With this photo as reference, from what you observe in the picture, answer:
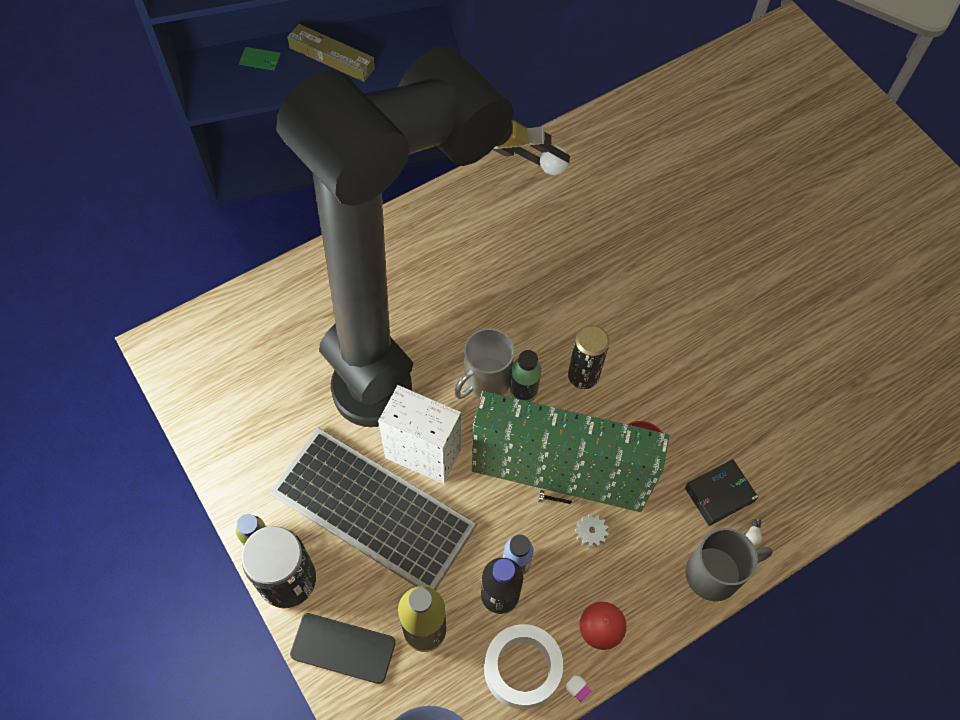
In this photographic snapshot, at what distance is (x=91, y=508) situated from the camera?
2.247 metres

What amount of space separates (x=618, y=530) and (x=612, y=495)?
2.50 inches

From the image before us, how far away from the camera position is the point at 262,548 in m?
1.415

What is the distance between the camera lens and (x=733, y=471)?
1600 mm

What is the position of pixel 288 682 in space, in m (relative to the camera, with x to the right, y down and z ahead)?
(-0.393, 0.662, 2.093)

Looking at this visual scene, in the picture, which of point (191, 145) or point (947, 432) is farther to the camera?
point (191, 145)

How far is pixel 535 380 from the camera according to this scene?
1603 millimetres

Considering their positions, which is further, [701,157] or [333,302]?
[701,157]

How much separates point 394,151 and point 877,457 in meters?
0.992

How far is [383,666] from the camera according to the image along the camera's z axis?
1480 mm

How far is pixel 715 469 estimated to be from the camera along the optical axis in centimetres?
160.1

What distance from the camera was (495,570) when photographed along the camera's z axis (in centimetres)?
140.3

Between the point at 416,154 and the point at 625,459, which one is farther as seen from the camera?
the point at 416,154

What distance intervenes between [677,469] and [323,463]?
563 millimetres

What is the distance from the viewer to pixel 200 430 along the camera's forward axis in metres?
1.645

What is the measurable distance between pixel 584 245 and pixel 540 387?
0.952 feet

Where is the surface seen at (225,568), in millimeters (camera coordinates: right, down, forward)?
(-547, 448, 2194)
